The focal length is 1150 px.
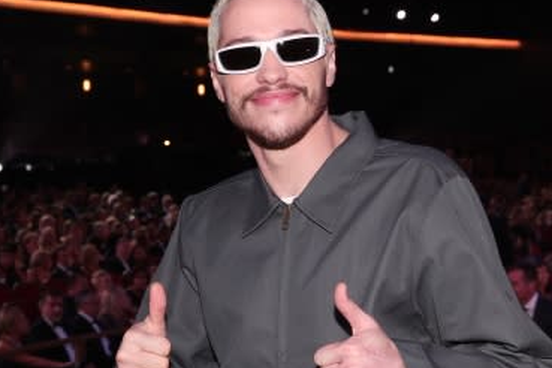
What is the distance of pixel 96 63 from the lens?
27.1 m

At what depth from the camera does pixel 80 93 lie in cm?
2707

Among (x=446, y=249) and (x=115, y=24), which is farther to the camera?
(x=115, y=24)

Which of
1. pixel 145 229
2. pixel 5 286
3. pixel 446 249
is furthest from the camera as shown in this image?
pixel 145 229

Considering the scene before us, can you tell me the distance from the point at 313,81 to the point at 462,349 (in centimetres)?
49

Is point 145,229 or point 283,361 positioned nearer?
point 283,361

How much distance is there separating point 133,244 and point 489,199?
29.2ft

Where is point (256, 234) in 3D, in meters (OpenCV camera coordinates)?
(-0.03, 0.08, 1.87)

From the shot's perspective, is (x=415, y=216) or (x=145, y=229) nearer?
(x=415, y=216)

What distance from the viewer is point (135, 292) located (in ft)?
35.0

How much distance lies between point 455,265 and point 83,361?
7.38 m

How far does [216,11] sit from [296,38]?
170 mm

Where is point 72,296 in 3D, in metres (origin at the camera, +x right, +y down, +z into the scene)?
(-1.73, 0.96, 9.84)

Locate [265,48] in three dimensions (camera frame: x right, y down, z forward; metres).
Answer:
(-0.02, -0.22, 1.84)

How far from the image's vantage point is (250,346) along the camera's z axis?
1778mm

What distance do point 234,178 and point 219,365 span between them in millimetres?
344

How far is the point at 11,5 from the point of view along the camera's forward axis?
967 inches

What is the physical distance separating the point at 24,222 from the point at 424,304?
13787mm

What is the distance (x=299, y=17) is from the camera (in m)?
1.88

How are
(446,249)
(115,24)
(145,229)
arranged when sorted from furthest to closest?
1. (115,24)
2. (145,229)
3. (446,249)

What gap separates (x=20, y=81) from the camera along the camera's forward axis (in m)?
25.6

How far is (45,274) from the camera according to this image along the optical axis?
36.0 feet

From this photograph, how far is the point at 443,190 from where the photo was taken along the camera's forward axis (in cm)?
174
